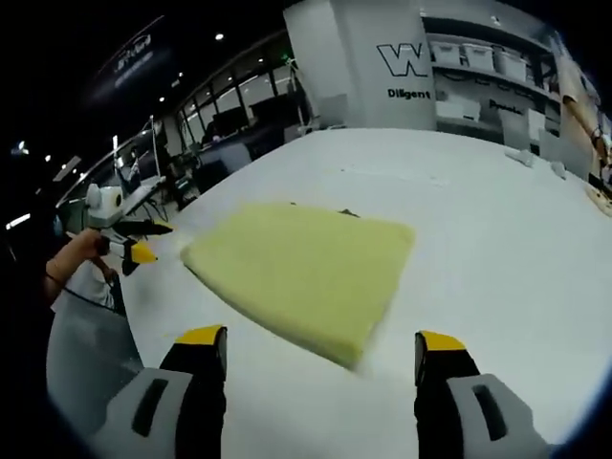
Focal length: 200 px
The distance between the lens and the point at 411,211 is 31.4 cm.
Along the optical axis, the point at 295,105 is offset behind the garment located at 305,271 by 194.4 cm.
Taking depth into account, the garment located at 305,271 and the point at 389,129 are 90.9 cm apart.
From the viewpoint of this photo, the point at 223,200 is 53.6 cm away.
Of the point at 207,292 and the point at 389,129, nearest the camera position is the point at 207,292.
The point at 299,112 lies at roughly 225.7 cm from the camera.
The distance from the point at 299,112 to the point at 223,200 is 231.7 cm.
